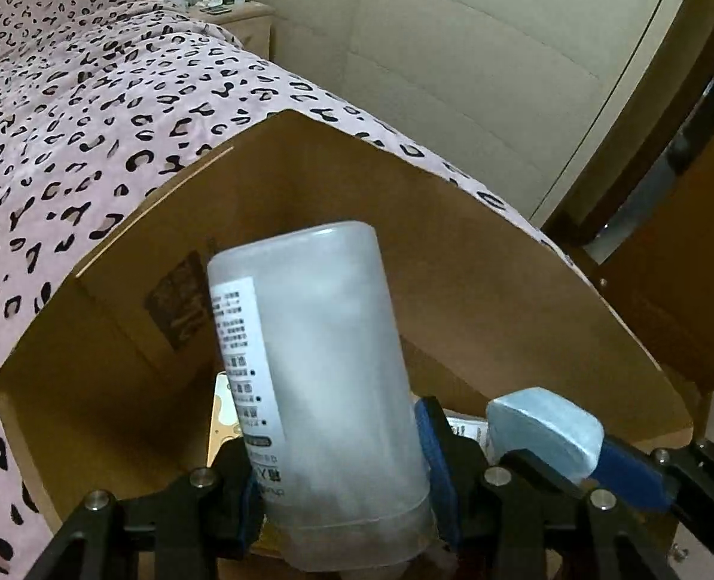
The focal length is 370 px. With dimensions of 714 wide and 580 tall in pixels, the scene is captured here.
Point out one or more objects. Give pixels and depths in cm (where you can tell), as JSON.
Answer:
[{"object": "bed", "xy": [31, 181]}, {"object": "frosted white bottle", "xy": [325, 366], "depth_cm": 7.1}, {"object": "open cardboard box", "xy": [480, 223], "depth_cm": 13.6}, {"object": "nightstand", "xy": [235, 26]}]

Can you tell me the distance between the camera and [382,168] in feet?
0.46

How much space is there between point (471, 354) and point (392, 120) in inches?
43.63

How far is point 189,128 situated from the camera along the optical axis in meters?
0.40

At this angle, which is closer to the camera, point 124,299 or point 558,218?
point 124,299

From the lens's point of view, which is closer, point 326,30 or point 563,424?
point 563,424

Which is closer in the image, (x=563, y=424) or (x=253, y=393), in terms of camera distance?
(x=253, y=393)

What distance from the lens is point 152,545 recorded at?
0.06 metres

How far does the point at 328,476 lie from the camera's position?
0.07 metres

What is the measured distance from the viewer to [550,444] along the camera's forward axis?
3.71 inches

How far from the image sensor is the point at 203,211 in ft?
0.39

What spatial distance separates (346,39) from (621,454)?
51.83 inches

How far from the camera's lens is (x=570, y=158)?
733 millimetres

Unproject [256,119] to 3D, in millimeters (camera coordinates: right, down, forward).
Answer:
(-124, -215, 414)

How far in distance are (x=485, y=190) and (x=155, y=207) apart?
1.270ft

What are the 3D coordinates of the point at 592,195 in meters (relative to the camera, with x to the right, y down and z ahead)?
(0.849, -0.351, 1.101)

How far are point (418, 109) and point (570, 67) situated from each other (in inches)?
19.87

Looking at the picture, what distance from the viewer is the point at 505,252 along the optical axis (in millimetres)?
138
